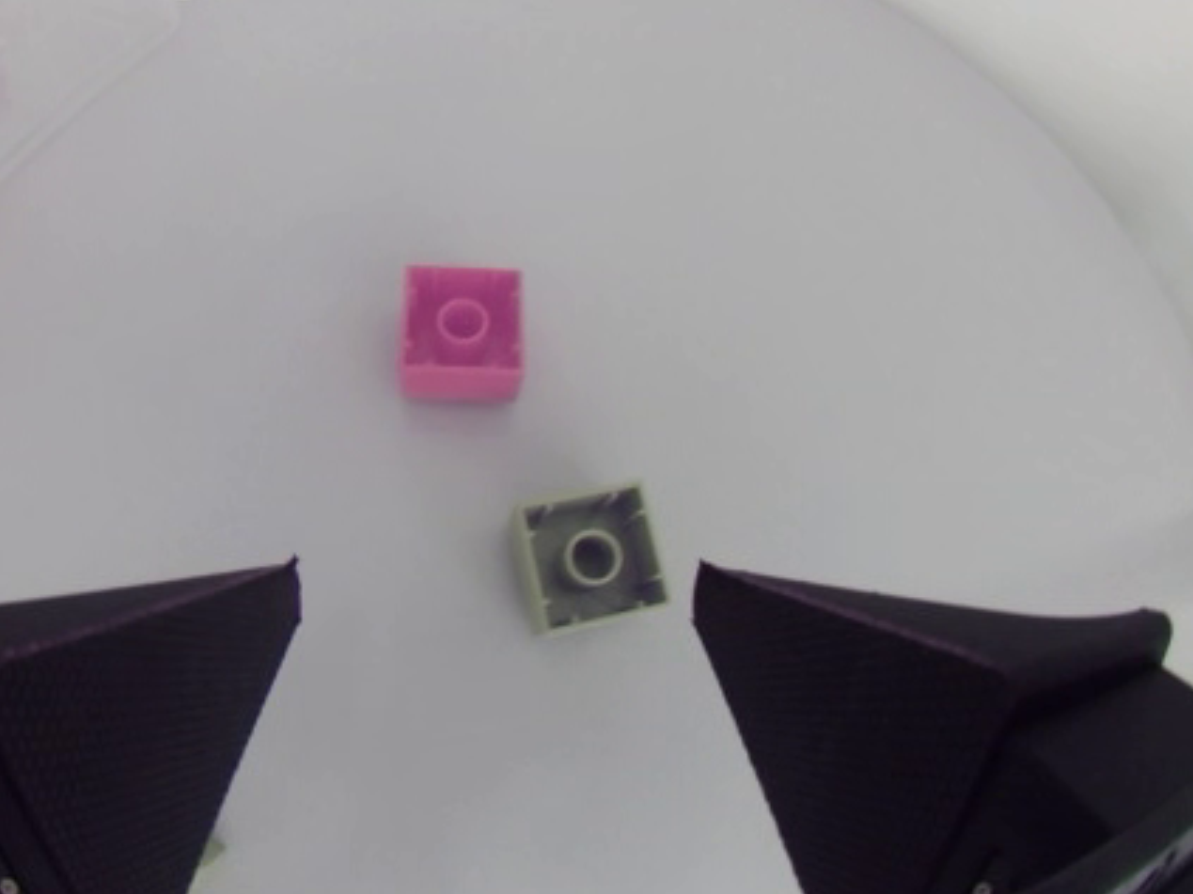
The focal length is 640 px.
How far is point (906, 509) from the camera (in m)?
0.18
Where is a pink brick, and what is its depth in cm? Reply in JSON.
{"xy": [463, 303], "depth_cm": 16.7}
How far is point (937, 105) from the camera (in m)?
0.27
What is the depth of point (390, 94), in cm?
22.2
